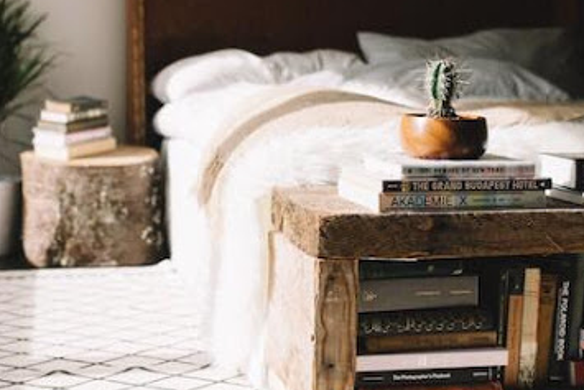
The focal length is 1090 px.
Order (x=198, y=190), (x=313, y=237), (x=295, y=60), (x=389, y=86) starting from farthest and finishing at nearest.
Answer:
(x=295, y=60), (x=389, y=86), (x=198, y=190), (x=313, y=237)

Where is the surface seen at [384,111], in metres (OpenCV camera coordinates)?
(0.22, -0.20, 2.61)

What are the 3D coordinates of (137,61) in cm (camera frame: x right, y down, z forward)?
(-62, -53, 434)

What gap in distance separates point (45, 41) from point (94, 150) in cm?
70

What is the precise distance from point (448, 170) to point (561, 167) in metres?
0.29

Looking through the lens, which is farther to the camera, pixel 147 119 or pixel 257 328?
pixel 147 119

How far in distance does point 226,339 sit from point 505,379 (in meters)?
0.72

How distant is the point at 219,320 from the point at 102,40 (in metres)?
2.24

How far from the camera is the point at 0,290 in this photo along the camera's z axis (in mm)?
3492

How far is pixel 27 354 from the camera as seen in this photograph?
2.70 m

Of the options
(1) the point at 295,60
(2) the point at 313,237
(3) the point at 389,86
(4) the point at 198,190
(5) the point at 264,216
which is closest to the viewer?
(2) the point at 313,237

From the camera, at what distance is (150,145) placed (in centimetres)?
450

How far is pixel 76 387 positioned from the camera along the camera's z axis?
7.93 ft

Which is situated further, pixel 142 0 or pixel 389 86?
pixel 142 0

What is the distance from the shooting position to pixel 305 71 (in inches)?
162

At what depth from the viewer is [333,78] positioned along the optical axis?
3.74 meters

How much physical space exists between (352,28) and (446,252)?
2835mm

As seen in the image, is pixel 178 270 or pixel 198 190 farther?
pixel 178 270

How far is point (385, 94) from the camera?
3.30 metres

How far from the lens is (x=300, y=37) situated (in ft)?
15.0

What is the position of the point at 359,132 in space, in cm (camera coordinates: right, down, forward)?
(15, -14, 239)

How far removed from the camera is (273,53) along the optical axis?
4537 mm

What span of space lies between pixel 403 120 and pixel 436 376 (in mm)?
469
